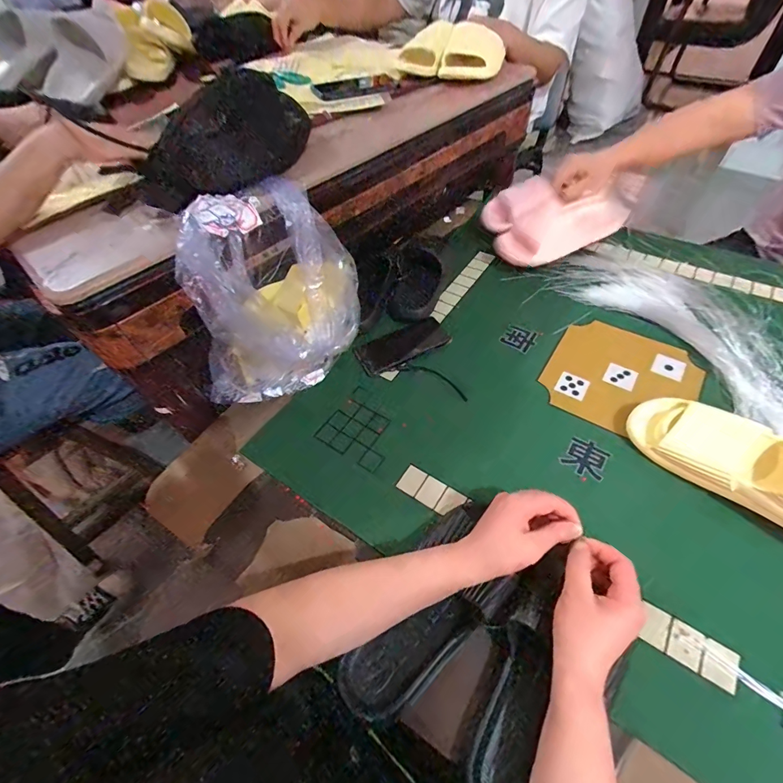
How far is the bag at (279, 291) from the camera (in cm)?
56.3
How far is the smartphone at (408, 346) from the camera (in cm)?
67.7
